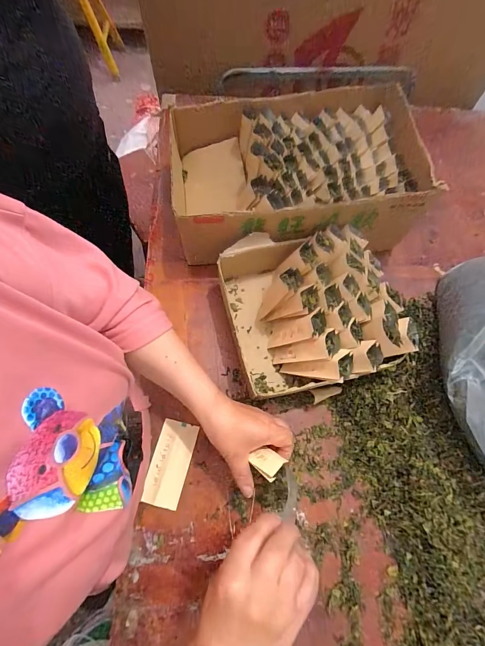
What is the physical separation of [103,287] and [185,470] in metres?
0.28

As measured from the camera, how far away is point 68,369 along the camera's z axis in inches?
10.18

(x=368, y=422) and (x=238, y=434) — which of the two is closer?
(x=238, y=434)

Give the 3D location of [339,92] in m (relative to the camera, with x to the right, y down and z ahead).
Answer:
(0.165, -0.390, 0.511)

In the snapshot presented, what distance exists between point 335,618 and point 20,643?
348 mm

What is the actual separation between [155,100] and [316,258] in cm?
119.7

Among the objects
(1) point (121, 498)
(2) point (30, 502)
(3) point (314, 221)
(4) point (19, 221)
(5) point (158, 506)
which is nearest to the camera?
(2) point (30, 502)

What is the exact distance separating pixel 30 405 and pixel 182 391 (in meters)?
0.16

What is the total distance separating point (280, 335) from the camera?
17.89 inches

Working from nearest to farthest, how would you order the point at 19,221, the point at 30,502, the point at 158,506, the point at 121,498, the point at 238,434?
the point at 30,502, the point at 19,221, the point at 121,498, the point at 238,434, the point at 158,506

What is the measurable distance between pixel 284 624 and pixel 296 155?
0.57m

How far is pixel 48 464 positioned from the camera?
24.0 cm

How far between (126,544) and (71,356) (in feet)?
0.87

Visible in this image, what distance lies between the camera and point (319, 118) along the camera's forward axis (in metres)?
0.53

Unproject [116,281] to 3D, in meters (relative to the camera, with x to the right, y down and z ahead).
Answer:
(-0.141, -0.047, 0.339)

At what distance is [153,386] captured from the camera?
46.3 cm

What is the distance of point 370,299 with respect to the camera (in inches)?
16.67

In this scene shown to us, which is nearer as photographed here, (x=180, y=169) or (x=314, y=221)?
(x=314, y=221)

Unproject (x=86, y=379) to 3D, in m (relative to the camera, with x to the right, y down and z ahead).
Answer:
(-0.142, 0.051, 0.275)

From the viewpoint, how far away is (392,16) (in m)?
0.59

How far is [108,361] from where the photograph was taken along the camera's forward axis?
0.30 m

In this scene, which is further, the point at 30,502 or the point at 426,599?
the point at 426,599

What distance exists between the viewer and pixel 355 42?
63.5cm
